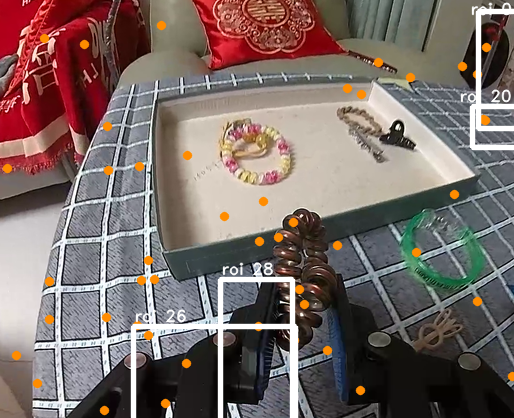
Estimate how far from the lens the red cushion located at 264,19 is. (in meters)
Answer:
~0.734 m
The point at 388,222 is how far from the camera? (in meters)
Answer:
~0.226 m
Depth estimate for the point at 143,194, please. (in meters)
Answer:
~0.254 m
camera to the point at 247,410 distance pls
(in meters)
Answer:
~0.139 m
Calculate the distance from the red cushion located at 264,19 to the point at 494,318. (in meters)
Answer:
~0.877 m
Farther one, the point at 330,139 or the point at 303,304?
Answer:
the point at 330,139
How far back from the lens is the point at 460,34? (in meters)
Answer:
~0.854 m
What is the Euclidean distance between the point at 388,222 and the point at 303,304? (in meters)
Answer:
~0.157 m
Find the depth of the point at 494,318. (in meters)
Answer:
~0.163 m
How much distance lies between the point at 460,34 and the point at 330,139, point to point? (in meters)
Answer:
~1.141 m
